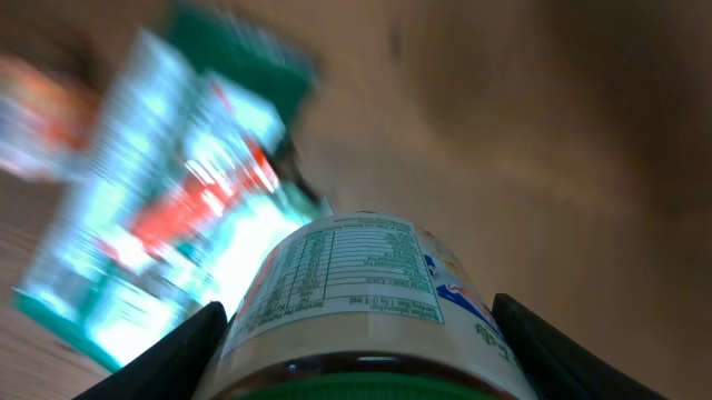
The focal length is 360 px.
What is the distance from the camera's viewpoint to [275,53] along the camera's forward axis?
0.944 ft

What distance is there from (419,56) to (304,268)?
9.99 inches

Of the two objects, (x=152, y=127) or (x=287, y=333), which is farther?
(x=152, y=127)

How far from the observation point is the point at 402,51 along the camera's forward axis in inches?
11.39

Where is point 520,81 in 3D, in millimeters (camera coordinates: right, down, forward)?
(133, -93, 286)

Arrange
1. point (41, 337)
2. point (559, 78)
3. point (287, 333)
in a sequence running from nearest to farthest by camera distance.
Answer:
point (287, 333) → point (559, 78) → point (41, 337)

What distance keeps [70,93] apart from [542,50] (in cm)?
36.6

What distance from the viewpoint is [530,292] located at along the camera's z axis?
298 mm

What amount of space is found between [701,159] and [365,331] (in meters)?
0.356

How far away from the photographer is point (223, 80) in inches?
11.08

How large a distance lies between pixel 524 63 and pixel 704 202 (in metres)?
0.181

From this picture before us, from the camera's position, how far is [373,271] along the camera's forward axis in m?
0.076

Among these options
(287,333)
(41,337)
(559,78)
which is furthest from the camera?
(41,337)

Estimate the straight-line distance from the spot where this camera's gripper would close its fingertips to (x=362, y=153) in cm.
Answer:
21.5

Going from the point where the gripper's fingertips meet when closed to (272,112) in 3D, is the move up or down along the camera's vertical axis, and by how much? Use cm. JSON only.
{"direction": "up", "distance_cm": 10.0}

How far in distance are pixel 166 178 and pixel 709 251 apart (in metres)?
0.440

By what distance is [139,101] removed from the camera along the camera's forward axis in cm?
29.6

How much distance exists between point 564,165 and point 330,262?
0.905 ft

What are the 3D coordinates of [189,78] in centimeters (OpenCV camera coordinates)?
(-13.0, -9.6, 28.7)

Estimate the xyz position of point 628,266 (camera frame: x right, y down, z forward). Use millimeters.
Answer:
(225, 55, 292)

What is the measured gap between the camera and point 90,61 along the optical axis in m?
0.306

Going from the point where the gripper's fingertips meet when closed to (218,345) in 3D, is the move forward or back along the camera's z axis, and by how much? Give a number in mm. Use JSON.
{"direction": "back", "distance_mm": 20}

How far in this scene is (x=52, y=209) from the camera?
318 mm

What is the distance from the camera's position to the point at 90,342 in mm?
306

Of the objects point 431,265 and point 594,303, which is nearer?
point 431,265

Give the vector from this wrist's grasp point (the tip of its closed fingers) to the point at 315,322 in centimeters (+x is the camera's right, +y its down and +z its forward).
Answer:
(-0.6, -1.3, -3.1)

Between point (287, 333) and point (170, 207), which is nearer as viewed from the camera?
point (287, 333)
